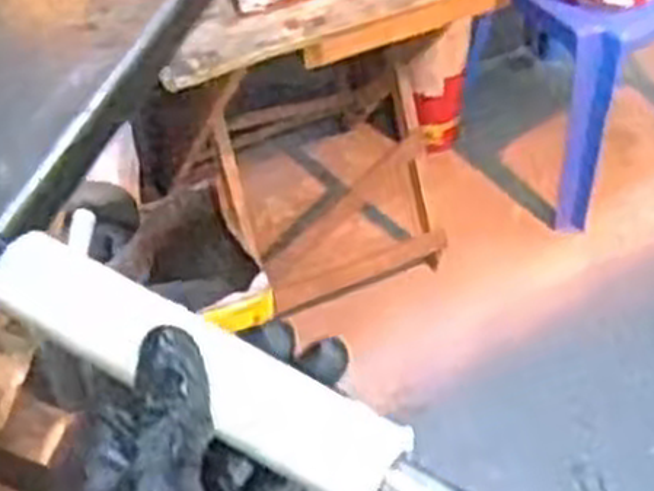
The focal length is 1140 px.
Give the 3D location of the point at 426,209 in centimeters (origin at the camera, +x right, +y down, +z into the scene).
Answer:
(17.9, -6.6, 206.5)

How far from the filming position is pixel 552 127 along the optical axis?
2284 mm

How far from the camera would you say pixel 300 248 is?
2.286m

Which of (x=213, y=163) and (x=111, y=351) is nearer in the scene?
(x=111, y=351)

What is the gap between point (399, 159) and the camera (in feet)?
6.717

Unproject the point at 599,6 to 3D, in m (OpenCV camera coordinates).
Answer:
(0.462, -0.405, 1.947)

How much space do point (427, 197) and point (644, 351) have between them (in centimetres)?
46.3

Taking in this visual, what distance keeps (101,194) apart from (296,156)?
0.813 m

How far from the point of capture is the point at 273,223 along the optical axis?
2266 mm

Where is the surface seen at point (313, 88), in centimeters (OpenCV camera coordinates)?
(-2.5, -30.3, 221.1)

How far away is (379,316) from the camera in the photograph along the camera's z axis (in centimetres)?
207.7

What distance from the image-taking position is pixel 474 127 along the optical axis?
7.588 feet

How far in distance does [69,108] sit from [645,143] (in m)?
1.786

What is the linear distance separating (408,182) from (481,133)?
0.310 metres

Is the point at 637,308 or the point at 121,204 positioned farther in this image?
the point at 637,308

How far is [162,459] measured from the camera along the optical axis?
1.113 feet

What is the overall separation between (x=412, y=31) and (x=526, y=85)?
819 millimetres

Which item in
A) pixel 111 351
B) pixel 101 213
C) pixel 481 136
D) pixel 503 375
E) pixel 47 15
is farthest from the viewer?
pixel 481 136

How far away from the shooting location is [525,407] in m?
1.839

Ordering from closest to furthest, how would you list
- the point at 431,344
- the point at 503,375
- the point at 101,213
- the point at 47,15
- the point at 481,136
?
the point at 47,15
the point at 101,213
the point at 503,375
the point at 431,344
the point at 481,136

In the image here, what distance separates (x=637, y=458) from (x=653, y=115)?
0.751 metres

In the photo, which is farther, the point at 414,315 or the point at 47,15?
the point at 414,315

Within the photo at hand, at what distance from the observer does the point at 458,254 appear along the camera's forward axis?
81.34 inches
